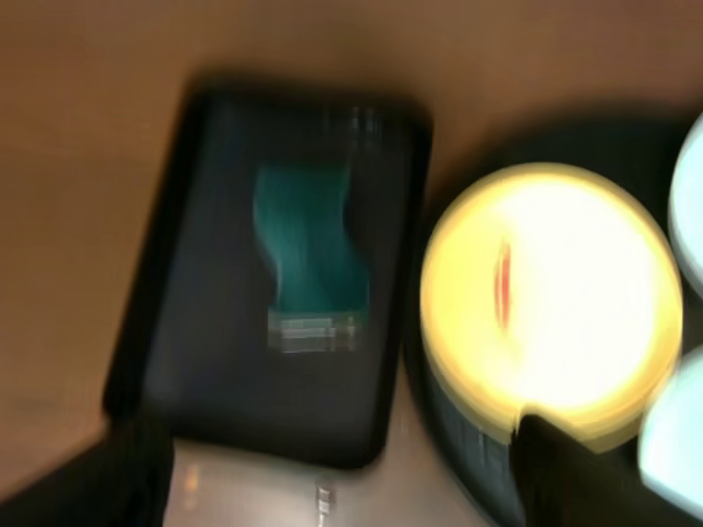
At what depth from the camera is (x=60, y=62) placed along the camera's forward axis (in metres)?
0.392

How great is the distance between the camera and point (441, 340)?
1.119ft

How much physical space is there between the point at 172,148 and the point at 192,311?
0.133m

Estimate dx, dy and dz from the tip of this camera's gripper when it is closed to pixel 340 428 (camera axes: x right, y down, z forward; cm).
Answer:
(-0.5, 8.4, 24.4)

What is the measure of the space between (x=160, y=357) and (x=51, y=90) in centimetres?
24.4

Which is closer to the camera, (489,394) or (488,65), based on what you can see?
(489,394)

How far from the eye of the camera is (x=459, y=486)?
13.09 inches

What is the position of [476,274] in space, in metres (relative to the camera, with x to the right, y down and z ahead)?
(0.093, 0.008, 0.355)

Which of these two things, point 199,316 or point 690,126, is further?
point 690,126

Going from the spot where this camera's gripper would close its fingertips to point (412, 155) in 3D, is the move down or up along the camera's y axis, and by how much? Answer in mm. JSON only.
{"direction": "up", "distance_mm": 119}

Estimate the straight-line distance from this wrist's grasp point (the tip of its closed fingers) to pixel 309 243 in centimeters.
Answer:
24.5

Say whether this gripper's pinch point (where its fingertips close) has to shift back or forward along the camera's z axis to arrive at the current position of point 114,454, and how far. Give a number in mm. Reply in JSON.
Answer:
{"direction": "back", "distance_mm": 21}

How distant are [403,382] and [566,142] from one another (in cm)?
22.7

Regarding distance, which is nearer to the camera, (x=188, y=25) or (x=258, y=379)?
(x=258, y=379)

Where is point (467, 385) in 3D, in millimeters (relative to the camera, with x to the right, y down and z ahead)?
(82, 87, 338)

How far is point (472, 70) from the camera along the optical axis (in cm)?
39.5

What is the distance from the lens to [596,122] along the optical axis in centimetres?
38.3

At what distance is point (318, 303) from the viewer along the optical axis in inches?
12.85

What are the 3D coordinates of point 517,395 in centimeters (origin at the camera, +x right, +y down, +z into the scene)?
(11.8, 9.4, 33.9)

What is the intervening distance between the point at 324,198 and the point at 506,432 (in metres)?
0.209

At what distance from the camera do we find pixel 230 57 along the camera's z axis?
0.395m

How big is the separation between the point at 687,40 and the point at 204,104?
16.05 inches

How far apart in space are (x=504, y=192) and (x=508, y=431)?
0.171 meters

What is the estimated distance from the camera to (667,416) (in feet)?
1.083

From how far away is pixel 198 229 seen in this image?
365mm
